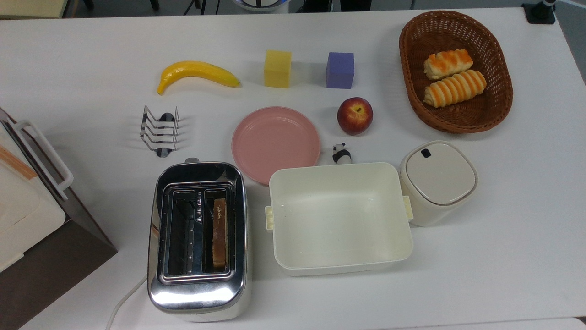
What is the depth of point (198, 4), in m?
0.618
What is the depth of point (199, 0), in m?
0.627
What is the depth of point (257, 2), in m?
0.620
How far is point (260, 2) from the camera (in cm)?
62.4
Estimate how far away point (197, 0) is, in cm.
61.3
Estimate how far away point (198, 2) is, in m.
0.619
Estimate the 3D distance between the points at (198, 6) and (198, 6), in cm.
0.3
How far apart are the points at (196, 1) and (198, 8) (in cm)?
1.3
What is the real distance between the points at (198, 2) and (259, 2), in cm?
9.2
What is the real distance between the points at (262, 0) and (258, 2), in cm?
0.7
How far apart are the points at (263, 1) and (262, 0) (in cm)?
0.2
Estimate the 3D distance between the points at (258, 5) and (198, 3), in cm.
9.1
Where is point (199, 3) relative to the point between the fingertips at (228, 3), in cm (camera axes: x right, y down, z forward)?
-4.3, 0.3, -0.8
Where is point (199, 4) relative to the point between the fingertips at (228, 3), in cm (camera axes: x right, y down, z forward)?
-4.3, 0.4, -0.8
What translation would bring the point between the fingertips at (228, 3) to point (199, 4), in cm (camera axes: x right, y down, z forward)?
-4.3, 0.4, -0.8
